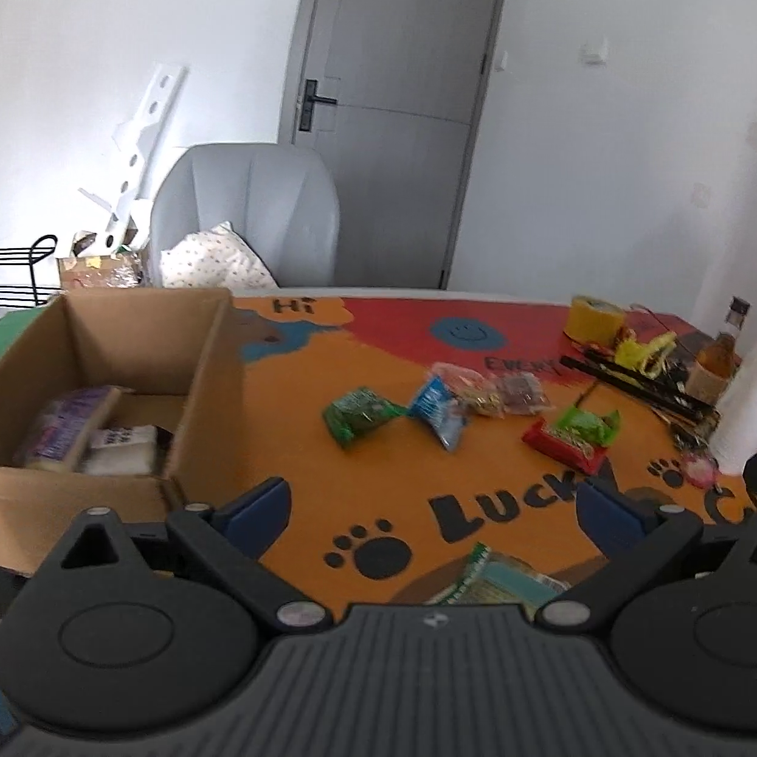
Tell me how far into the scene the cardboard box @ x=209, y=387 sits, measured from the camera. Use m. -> 0.227 meters
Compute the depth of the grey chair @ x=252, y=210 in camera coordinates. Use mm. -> 1031 millimeters
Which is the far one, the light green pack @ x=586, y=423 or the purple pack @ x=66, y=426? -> The light green pack
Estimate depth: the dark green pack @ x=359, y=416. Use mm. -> 343 millimeters
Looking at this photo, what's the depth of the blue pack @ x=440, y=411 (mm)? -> 368 millimeters
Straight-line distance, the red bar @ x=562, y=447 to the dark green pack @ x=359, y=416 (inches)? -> 6.8 inches
